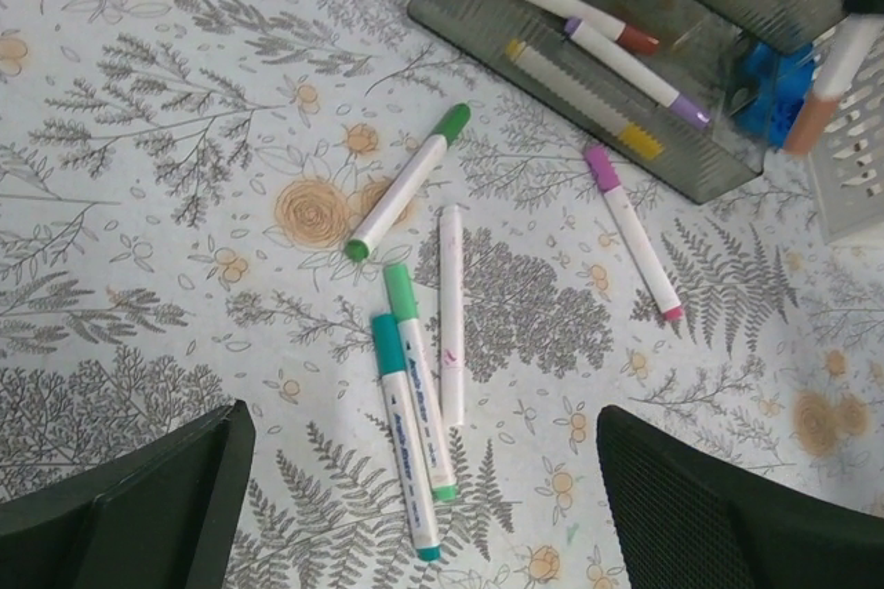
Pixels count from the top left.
Is it wrong to say that the pink marker at (611, 189) sits left of the white marker at (450, 220) from the camera's point of view? -> yes
Which edge of the image, left or right, should be trimmed inward to remove the pink marker at (611, 189) while keeping the white marker at (450, 220)? -> right
